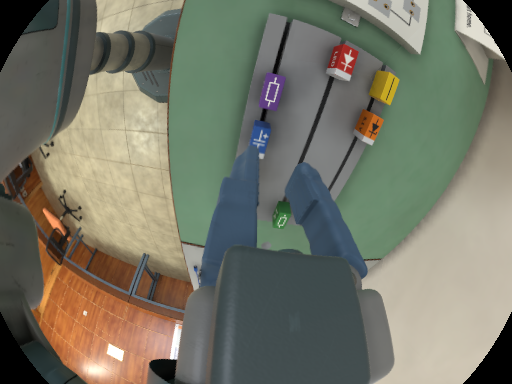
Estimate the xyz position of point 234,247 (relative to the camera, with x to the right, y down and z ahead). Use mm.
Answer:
(-4, 11, 32)

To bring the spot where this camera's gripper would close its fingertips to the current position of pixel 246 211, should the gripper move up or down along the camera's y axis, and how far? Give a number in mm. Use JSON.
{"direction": "down", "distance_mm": 34}

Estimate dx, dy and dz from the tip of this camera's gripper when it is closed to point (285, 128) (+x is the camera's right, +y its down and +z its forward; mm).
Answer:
(36, -49, 40)

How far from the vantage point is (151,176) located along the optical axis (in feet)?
3.94

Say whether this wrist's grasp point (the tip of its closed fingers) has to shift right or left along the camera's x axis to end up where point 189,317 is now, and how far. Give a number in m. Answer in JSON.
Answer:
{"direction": "left", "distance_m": 0.017}

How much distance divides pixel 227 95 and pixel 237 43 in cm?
6.7

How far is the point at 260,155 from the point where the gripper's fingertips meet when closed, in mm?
39

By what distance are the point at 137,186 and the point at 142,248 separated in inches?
49.33

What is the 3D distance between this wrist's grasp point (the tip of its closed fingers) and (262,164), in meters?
0.07

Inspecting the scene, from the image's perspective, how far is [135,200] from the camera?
1.38 m

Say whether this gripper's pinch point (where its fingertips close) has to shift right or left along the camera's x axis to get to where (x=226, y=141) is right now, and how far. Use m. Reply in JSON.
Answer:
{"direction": "left", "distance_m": 0.039}

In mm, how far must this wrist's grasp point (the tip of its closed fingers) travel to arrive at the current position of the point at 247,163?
37

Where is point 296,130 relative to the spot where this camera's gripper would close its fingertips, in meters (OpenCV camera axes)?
(0.049, -0.048, 0.041)

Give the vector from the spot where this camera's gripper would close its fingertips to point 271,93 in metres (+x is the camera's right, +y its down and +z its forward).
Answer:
(0.015, -0.067, -0.007)

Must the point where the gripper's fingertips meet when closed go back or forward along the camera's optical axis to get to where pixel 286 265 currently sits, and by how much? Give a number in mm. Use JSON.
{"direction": "back", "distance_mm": 117}

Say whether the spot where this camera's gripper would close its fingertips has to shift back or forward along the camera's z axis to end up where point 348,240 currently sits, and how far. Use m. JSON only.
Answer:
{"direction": "back", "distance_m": 0.063}

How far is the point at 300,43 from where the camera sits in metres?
0.12

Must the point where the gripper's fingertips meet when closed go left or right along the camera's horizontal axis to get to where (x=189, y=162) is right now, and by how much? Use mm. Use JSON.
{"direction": "left", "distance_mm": 100}

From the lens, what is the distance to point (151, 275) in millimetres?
2202

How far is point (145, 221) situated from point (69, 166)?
48.38 inches
